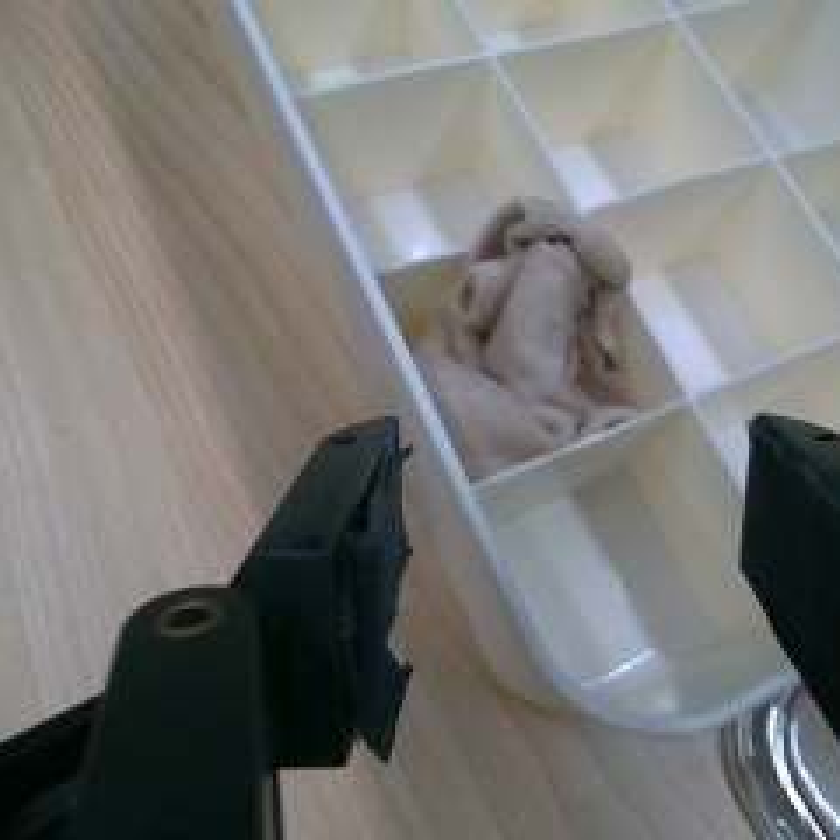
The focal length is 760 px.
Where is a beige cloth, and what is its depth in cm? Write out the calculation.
Location: (519, 358)
Opposite edges: (487, 222), (574, 440)
Apparent span = sqrt((574 - 487)^2 + (440 - 222)^2) = 235 px
Physical span ≈ 5.6 cm
Distance from the camera = focal length * physical span / apparent span = 760 * 5.6 / 235 = 18.1 cm
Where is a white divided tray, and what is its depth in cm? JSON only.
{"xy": [792, 236], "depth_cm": 22.5}
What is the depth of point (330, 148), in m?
0.220
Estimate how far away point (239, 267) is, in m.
0.232
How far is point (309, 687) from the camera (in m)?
0.073
